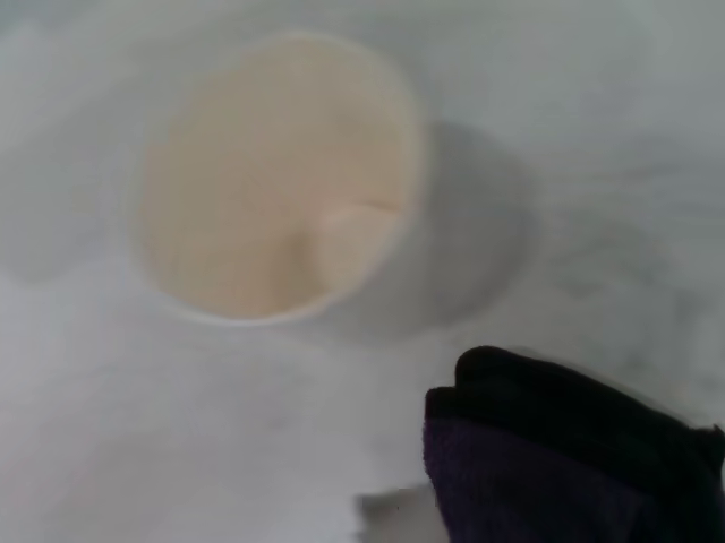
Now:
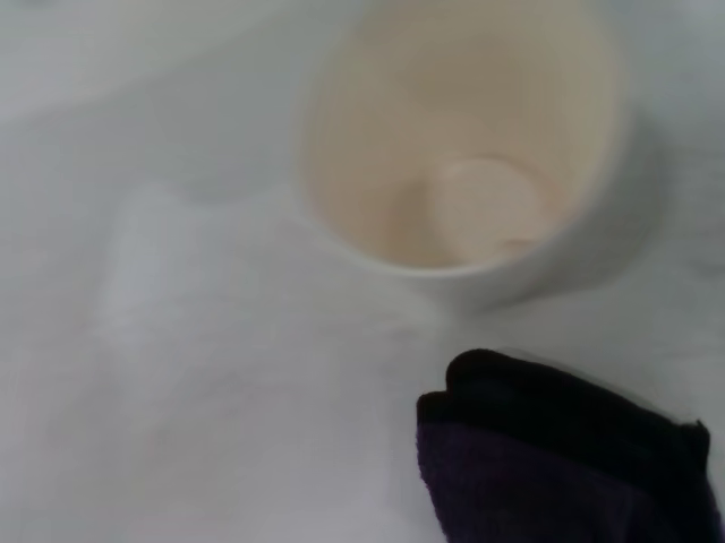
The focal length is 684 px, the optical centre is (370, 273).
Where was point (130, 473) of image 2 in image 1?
out of view
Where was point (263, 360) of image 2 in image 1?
[204, 424]
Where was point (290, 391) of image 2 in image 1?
[233, 454]
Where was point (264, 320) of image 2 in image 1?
[204, 384]
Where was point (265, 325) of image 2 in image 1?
[205, 388]
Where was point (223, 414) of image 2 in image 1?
[168, 484]
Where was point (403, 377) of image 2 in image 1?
[342, 426]
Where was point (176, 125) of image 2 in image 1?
[110, 201]
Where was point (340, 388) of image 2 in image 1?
[281, 445]
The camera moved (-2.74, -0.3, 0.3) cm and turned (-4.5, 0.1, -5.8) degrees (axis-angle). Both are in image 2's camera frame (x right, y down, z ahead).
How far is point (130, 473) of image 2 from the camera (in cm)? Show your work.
Match in image 1: out of view, so can't triangulate
Depth by eye ≈ 26.7 cm
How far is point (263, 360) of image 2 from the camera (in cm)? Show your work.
Match in image 1: (204, 424)
Lens distortion: small
With the camera's turn undone = (204, 424) rotated by (4.5, -0.1, 5.8) degrees = (193, 351)
Shift in x = 193 - 263 = -70 px
Pixels from centre = 193 - 370 = -177 px
Depth = (focal length * move right - pixels from centre * move ahead) / shift = (684 * (-2.74) - (-177) * 0.3) / (-70) = (-1874.16 - (-53.1)) / (-70) = -1821.06 / (-70) = 26.0 cm
